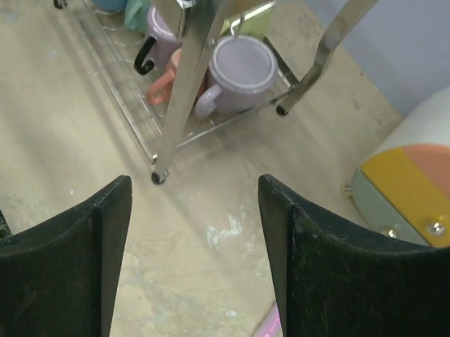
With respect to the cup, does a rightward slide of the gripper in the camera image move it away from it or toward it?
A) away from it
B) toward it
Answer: A
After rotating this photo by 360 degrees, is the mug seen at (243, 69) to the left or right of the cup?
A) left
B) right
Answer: B
